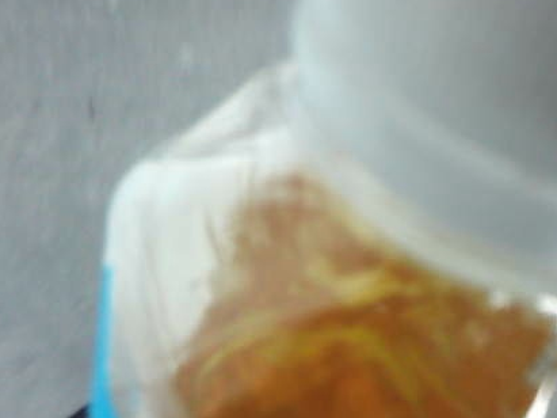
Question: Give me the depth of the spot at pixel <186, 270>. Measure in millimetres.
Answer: 148 millimetres.

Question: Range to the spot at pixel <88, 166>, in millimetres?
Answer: 437 millimetres.

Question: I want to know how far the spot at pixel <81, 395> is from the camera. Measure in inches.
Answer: 15.1 inches.

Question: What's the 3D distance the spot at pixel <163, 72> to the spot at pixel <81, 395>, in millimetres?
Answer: 219 millimetres.

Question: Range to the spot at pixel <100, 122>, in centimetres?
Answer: 44.5 centimetres.

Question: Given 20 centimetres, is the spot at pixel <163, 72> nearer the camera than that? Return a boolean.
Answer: False

